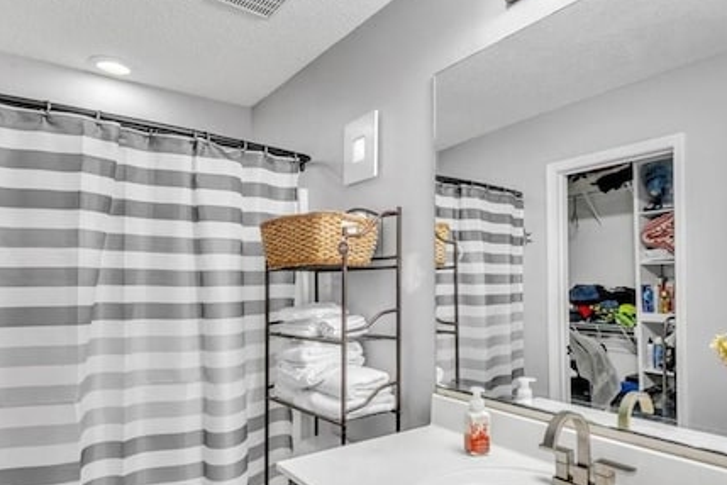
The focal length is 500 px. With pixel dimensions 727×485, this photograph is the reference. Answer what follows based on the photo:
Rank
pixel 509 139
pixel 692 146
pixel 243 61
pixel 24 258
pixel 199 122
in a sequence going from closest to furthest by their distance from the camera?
pixel 692 146 → pixel 509 139 → pixel 24 258 → pixel 243 61 → pixel 199 122

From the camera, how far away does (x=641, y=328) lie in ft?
3.25

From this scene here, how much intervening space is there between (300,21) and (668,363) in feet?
5.55

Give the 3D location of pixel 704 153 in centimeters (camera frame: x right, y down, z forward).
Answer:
(67, -18, 91)

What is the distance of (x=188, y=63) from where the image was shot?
2366 millimetres

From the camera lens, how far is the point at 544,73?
1.27 m

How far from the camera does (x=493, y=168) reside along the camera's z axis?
54.5 inches

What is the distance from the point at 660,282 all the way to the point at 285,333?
1279mm

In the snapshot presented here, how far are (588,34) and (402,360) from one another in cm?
108

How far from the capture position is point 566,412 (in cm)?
98

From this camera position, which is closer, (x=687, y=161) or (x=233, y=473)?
(x=687, y=161)

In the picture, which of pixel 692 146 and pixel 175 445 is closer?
pixel 692 146

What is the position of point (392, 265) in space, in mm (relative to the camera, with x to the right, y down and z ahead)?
(108, 82, 1720)

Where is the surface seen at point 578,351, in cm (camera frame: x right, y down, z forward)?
(52, 26, 113)

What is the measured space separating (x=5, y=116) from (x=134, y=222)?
0.47m

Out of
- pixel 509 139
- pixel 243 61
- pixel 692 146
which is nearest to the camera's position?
pixel 692 146

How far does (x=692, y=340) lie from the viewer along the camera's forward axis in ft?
2.97

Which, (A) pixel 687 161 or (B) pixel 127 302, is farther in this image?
(B) pixel 127 302

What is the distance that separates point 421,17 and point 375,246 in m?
0.76

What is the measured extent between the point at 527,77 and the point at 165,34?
1464 millimetres

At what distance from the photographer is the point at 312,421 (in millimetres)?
2134

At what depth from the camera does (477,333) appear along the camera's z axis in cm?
142

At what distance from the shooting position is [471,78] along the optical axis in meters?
1.47
